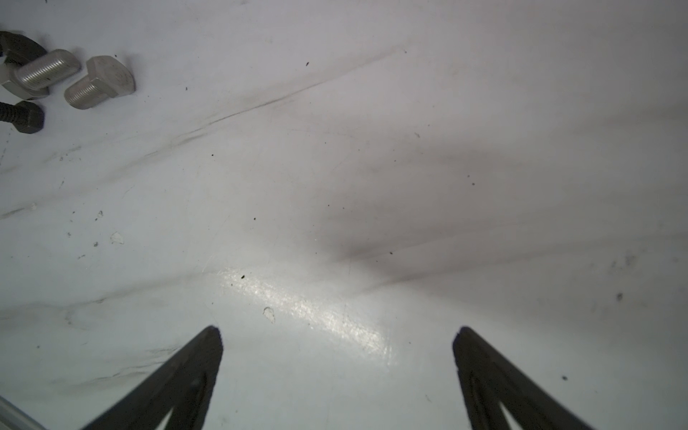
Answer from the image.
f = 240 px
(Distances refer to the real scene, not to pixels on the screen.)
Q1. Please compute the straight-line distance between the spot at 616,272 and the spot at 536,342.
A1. A string stretched from the spot at 616,272 to the spot at 536,342 would measure 5 cm.

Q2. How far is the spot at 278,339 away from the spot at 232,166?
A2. The real-world distance between the spot at 278,339 and the spot at 232,166 is approximately 12 cm.

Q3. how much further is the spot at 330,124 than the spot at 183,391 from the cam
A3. The difference in camera distance, the spot at 330,124 minus the spot at 183,391, is 8 cm.

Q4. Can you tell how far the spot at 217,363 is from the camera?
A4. The photo places the spot at 217,363 at a depth of 9 cm.

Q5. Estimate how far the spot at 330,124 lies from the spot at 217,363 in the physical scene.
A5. The Euclidean distance from the spot at 217,363 to the spot at 330,124 measures 13 cm.

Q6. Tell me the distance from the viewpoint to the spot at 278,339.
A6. The spot at 278,339 is at a depth of 16 cm.

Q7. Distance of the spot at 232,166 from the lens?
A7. The scene depth at the spot at 232,166 is 17 cm.

